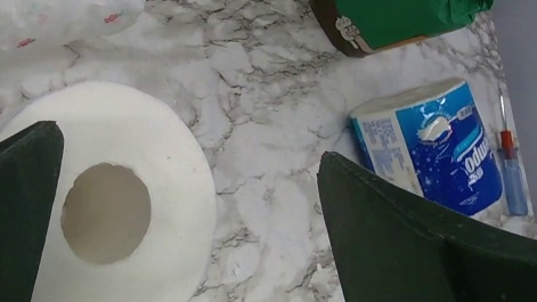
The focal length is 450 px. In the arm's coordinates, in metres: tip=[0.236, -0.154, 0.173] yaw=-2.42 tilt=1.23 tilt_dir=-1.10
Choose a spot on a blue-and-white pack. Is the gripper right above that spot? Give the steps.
Blue-and-white pack: at (422, 136)
Spot straight below the gripper: (125, 176)
Offset right in the picture ≈ 0.289 m
Offset up in the picture ≈ 0.057 m
Picture right, in the arm's axes = (cos(yaw), sin(yaw)) = (cos(-2.42), sin(-2.42)) = (-0.751, -0.661)
Picture up, in the arm's axes = (-sin(yaw), cos(yaw)) = (0.661, -0.751)
Move = offset right × picture right + offset up × picture up = 0.289 × (-0.751, -0.661) + 0.057 × (0.661, -0.751) = (-0.179, -0.234) m
Target = tip + move = (0.236, -0.154) + (-0.179, -0.234) = (0.057, -0.388) m
Distance to move = √((-0.179)² + (-0.234)²) = 0.295 m
Lined up (within 0.02 m)? 0.295 ≥ 0.02, so no
